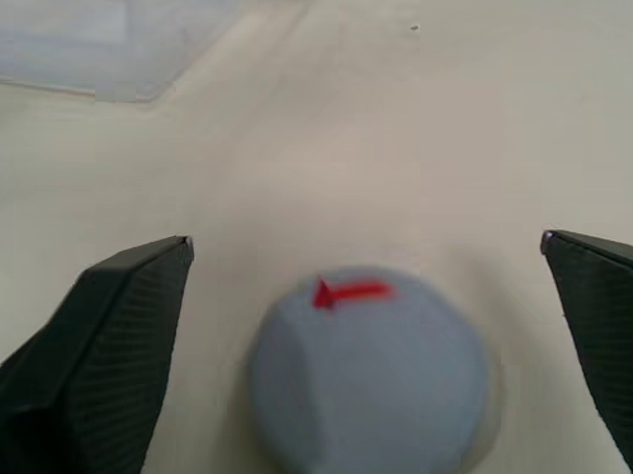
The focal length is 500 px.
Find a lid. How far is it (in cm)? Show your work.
Position in the image: (371, 384)
Endpoints: (276, 461), (461, 313)
Apparent size = sqrt((461 - 276)^2 + (461 - 313)^2) = 237 px
Real size ≈ 5.1 cm
Distance from the camera = focal length * real size / apparent size = 500 * 5.1 / 237 = 10.8 cm
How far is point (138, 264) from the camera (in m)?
0.076
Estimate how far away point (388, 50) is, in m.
0.248
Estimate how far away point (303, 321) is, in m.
0.111
